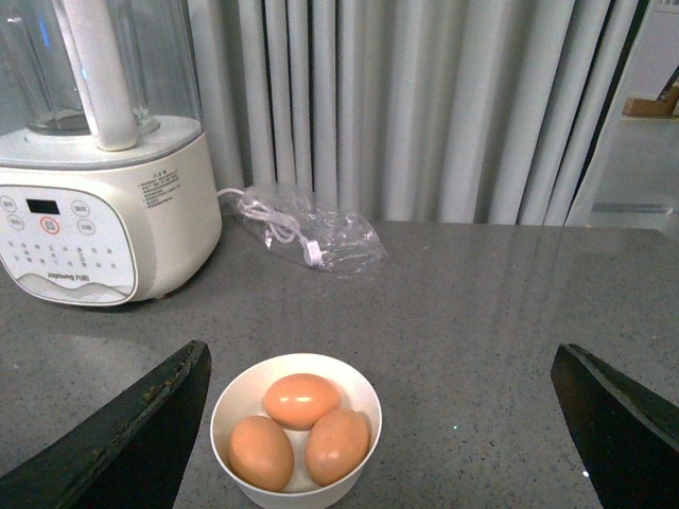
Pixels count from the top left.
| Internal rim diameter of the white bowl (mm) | 112 |
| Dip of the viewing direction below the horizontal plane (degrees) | 29 |
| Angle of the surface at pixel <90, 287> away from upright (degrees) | 1 |
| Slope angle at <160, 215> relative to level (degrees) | 88 |
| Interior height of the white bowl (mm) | 38 |
